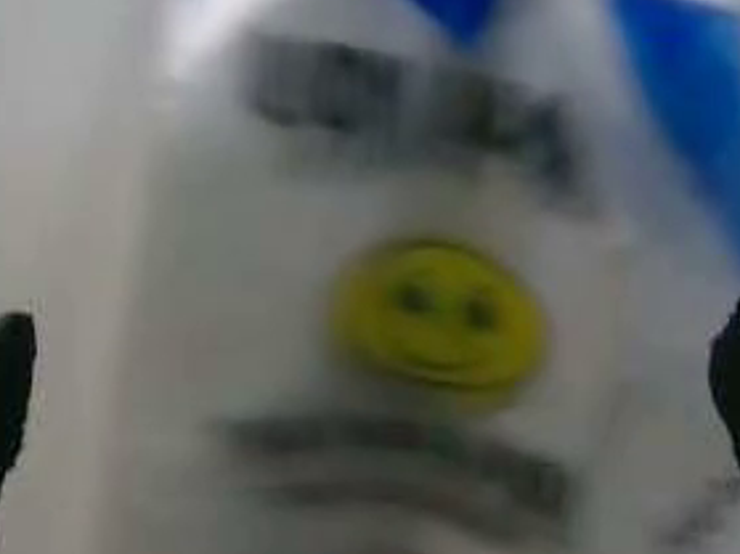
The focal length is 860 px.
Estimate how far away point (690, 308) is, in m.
0.43
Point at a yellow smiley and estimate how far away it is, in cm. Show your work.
Location: (436, 314)
Edge pixels: (334, 293), (545, 335)
Span in the image = √((545 − 334)² + (335 − 293)²) = 215 px
Physical span ≈ 11.6 cm
Depth = focal length × physical span ÷ span in the image = 860 × 11.6 ÷ 215 = 46.4 cm
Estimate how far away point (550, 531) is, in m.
0.48
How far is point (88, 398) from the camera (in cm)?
46.3
